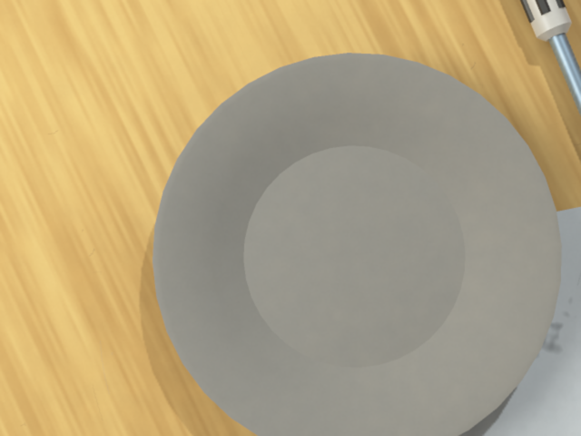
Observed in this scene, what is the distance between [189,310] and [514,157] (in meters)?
0.152

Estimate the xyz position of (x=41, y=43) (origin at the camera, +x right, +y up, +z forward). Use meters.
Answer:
(-0.113, 0.079, 0.423)

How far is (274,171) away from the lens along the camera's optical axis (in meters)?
0.412

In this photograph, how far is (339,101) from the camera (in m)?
0.407

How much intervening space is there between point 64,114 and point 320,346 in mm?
154

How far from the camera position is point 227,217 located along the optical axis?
16.03 inches

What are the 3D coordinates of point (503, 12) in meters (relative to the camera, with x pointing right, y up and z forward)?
(0.096, 0.093, 0.424)

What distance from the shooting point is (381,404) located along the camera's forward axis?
39.7 centimetres

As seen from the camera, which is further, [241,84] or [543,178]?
[241,84]

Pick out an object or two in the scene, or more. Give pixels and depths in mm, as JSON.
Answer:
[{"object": "plate", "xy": [357, 252], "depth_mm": 410}]

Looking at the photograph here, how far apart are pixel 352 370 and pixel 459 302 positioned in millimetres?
55

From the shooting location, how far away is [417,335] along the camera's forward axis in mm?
407

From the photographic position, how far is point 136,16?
1.392 feet

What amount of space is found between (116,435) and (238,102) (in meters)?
0.154

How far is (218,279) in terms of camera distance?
0.404 m

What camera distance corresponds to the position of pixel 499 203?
404 millimetres

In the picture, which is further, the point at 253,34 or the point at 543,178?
the point at 253,34
